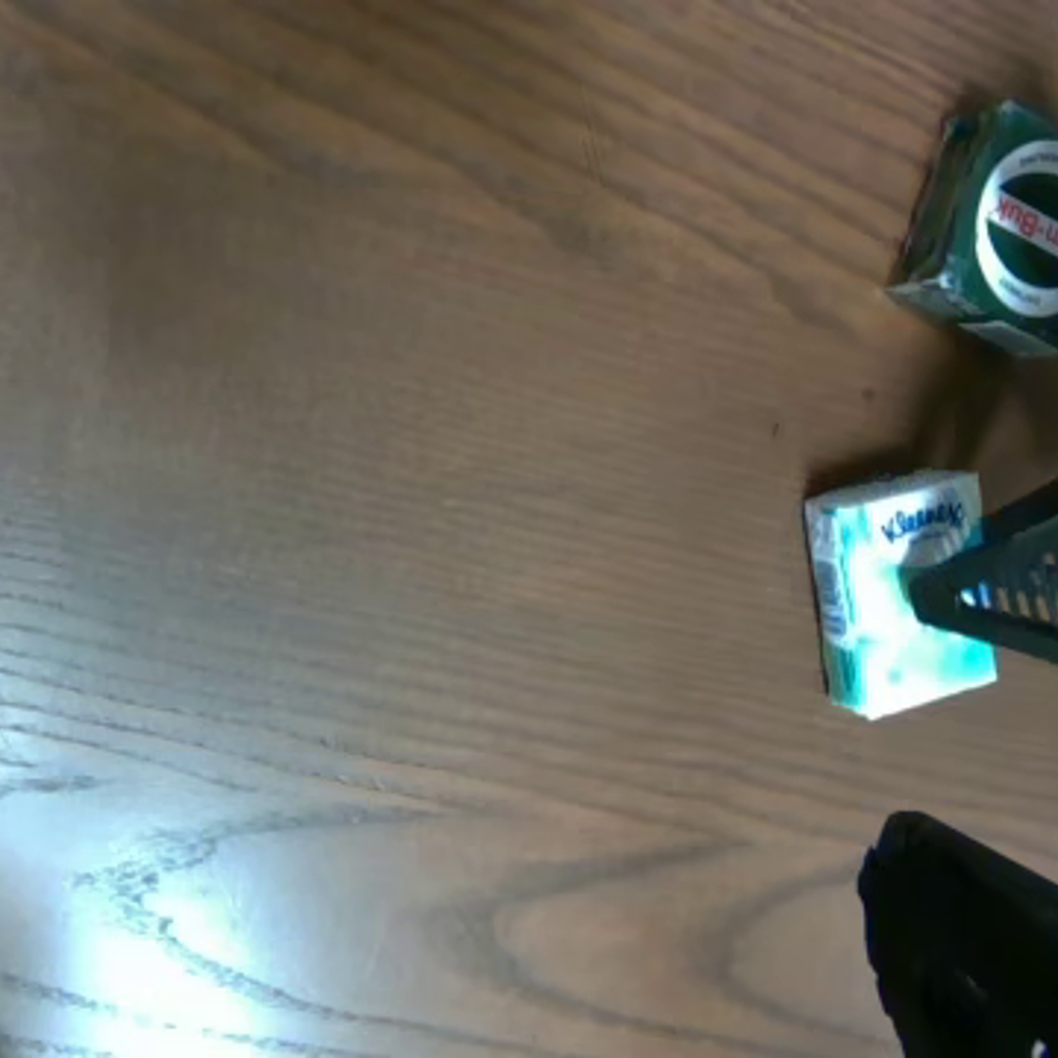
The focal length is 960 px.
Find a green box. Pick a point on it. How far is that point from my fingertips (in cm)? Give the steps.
Where the fingertips would meet: at (389, 870), depth ≈ 9.5 cm
Green box: at (1027, 195), depth ≈ 30.6 cm
Ahead = object depth - fingertip depth = 30.6 - 9.5 = 21.1 cm
Right of the fingertips ≈ 20.5 cm
Down from the fingertips ≈ -14.3 cm
Total distance = √(ahead² + right² + down²) = √(21.1² + 20.5² + (-14.3)²) = 32.7 cm
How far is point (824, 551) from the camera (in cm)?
31.9
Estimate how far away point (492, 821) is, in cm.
31.3
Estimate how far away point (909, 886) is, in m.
0.085
